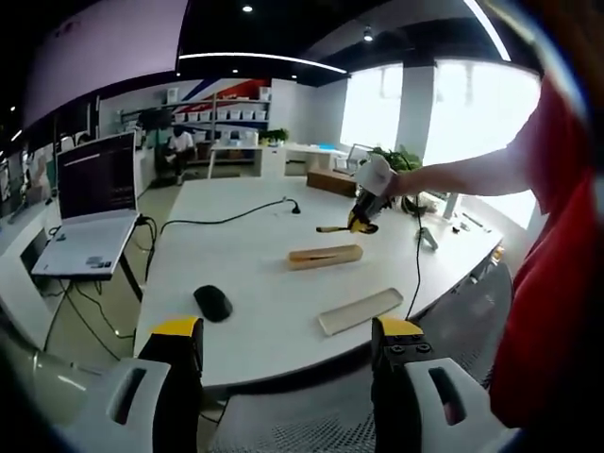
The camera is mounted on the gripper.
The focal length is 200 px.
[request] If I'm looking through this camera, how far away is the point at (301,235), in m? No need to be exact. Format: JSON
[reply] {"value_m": 0.69}
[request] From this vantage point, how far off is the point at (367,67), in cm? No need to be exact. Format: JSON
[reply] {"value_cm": 305}
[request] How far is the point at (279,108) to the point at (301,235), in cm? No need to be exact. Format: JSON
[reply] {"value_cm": 553}
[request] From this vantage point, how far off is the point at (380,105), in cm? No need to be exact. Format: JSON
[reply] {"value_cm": 308}
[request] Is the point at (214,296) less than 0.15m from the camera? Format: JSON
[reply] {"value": false}
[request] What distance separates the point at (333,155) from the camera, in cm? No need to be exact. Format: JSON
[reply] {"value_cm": 332}
